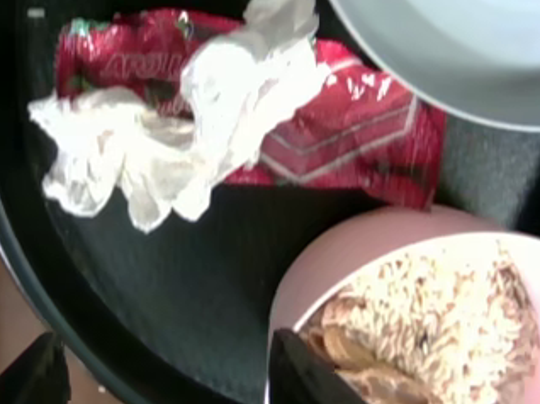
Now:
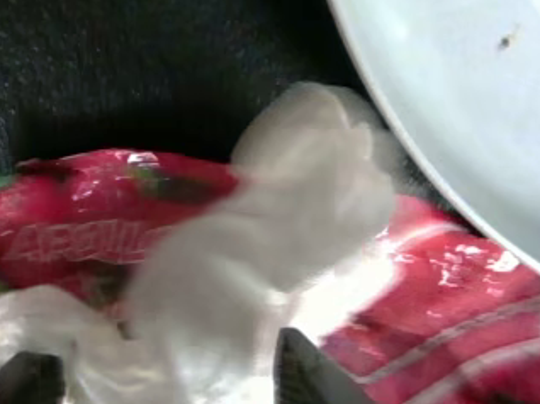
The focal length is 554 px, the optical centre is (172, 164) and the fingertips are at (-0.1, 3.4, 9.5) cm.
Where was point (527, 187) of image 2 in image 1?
[404, 40]
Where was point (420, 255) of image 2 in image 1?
[340, 75]
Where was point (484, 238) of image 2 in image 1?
[378, 70]
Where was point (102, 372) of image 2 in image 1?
[152, 130]
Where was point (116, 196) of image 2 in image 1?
[168, 37]
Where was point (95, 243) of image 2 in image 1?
[154, 67]
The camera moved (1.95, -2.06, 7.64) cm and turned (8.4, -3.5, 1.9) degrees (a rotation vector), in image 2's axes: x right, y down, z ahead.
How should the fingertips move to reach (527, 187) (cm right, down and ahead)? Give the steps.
In image 1: (404, 40)
Lens distortion: small
Corrected for the turn = (404, 40) rotated by (-8.4, 3.5, -1.9) degrees = (436, 113)
Disparity in x = 436 − 527 = -91 px
Pixels from centre = 436 − 172 = 264 px
Depth = (focal length × move right − pixels from centre × move ahead) / disparity = (554 × 1.95 − 264 × 7.64) / (-91) = (1080.3 − 2016.96) / (-91) = -936.66 / (-91) = 10.3 cm
Right of the camera = (x − centre x) × depth / focal length = (527 − 172) × 10.3 / 554 = 6.6 cm
Down from the camera = (y − centre y) × depth / focal length = (187 − 164) × 10.3 / 554 = 0.4 cm
Offset = (right, down, depth) − fingertips = (6.6, 0.4, 10.3) − (-0.1, 3.4, 9.5) = (6.7, -3.0, 0.8) cm
Between the fingers? no
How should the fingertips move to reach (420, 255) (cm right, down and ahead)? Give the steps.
In image 1: (340, 75)
Lens distortion: small
Corrected for the turn = (340, 75) rotated by (-8.4, 3.5, -1.9) degrees = (373, 150)
Disparity in y = 150 − 255 = -105 px
Pixels from centre = 150 − 164 = -14 px
Depth = (focal length × move down − pixels from centre × move ahead) / disparity = (554 × (-2.06) − (-14) × 7.64) / (-105) = (-1141.24 − (-106.96)) / (-105) = -1034.28 / (-105) = 9.9 cm
Right of the camera = (x − centre x) × depth / focal length = (420 − 172) × 9.9 / 554 = 4.4 cm
Down from the camera = (y − centre y) × depth / focal length = (255 − 164) × 9.9 / 554 = 1.6 cm
Offset = (right, down, depth) − fingertips = (4.4, 1.6, 9.9) − (-0.1, 3.4, 9.5) = (4.5, -1.8, 0.4) cm
Between the fingers? maybe
